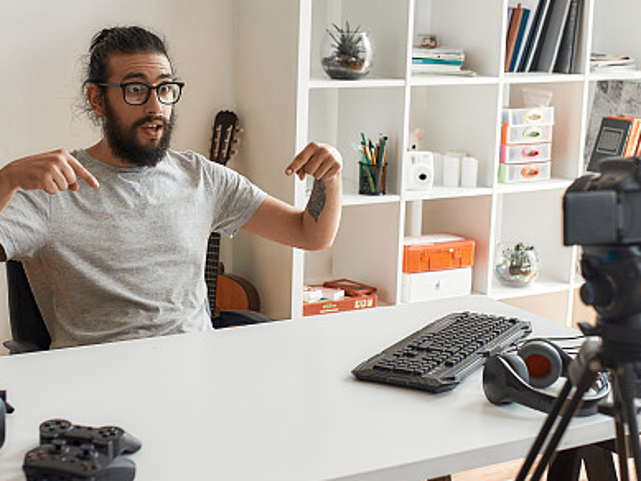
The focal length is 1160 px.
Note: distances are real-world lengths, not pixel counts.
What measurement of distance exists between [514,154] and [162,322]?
189 centimetres

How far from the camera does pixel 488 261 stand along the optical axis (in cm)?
395

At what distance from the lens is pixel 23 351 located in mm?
2341

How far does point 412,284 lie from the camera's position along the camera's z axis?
380 centimetres

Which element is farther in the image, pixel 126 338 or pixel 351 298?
pixel 351 298

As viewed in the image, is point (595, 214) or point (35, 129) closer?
point (595, 214)

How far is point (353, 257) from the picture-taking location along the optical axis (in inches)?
155

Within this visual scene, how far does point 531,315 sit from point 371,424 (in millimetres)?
767

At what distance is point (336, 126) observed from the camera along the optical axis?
3920mm

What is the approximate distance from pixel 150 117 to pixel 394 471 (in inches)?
44.2

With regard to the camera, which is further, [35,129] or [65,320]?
[35,129]

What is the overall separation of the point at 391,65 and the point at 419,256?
625 mm

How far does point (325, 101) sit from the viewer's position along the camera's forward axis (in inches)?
153

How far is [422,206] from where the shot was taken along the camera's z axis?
4111 millimetres

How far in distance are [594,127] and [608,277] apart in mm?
3046

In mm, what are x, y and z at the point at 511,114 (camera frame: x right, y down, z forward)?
(639, -422, 3919)

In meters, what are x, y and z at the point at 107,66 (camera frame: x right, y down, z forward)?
(-0.45, -0.37, 2.45)

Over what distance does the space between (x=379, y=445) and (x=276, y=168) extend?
1.99 m

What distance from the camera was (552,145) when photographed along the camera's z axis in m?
4.19

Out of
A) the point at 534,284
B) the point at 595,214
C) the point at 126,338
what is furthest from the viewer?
the point at 534,284

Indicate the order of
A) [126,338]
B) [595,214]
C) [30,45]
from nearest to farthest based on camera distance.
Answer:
1. [595,214]
2. [126,338]
3. [30,45]

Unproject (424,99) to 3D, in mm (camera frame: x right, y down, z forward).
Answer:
(364, -496, 4107)

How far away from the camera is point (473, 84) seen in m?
3.85
